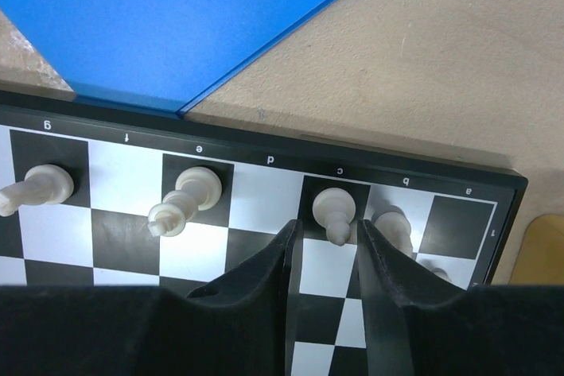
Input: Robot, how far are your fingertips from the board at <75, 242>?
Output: 122mm away.
